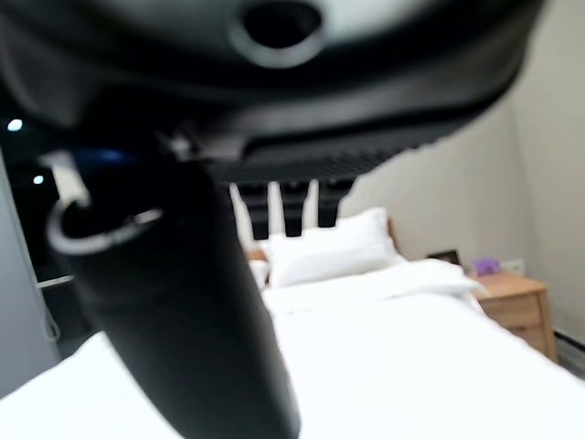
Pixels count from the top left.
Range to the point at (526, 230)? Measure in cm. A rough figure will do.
160 cm
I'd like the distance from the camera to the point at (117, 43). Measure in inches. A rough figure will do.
2 in
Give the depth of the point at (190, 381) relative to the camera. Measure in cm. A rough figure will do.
8 cm
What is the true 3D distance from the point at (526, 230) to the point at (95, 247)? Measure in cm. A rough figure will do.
209 cm
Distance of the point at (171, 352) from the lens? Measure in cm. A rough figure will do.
7 cm
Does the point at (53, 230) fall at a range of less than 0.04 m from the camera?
no
